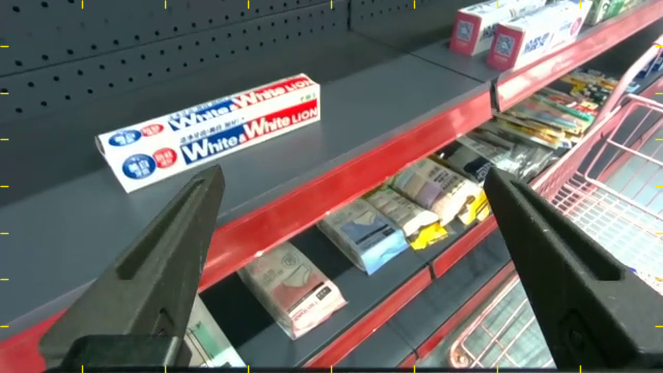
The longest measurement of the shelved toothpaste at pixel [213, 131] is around 19.8cm.
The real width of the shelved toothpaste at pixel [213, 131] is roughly 5.1cm.
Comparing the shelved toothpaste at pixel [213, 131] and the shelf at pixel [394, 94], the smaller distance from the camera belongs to the shelved toothpaste.
